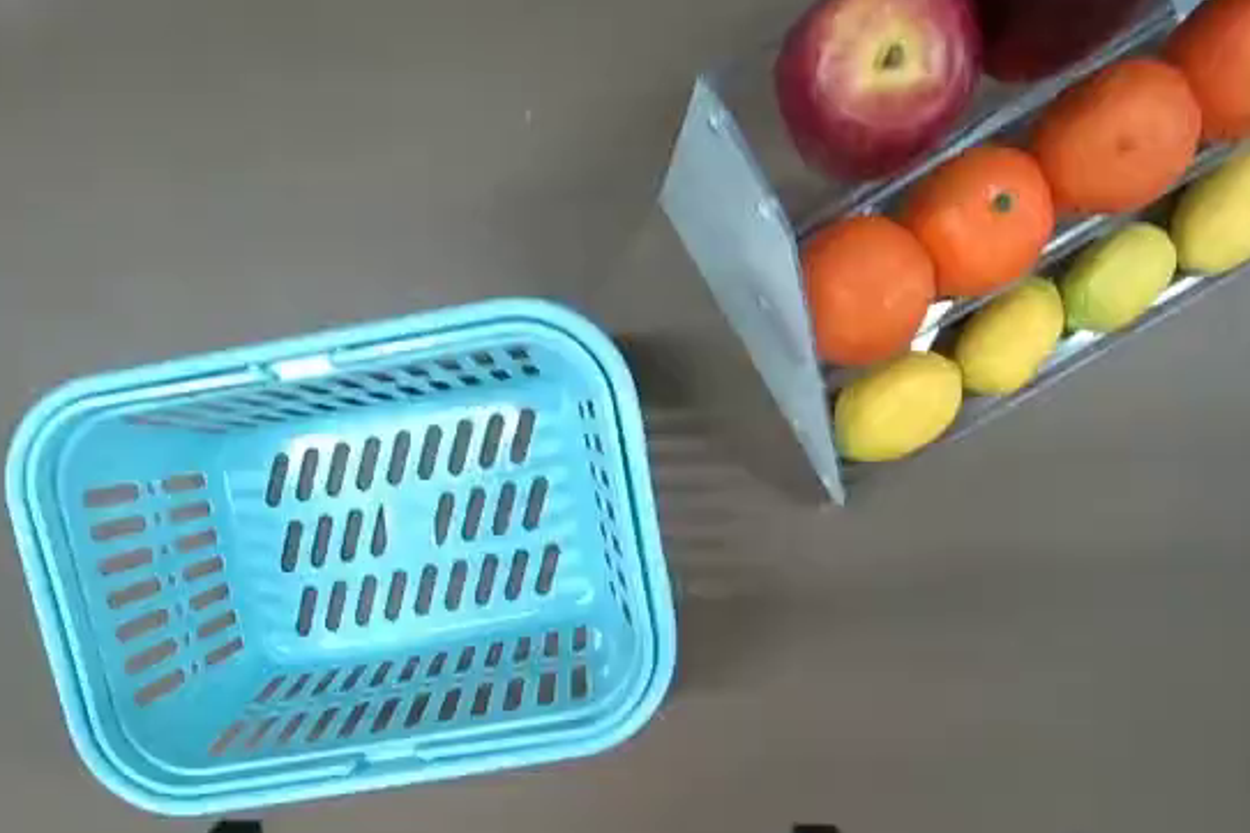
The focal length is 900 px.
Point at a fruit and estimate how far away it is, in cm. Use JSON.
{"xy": [877, 63], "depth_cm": 34.0}
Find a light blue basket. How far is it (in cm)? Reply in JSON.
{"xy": [354, 559], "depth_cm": 63.1}
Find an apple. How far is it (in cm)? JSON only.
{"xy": [1041, 26], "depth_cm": 34.9}
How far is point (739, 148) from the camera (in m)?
0.38
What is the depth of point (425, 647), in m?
0.63
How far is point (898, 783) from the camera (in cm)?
64.9
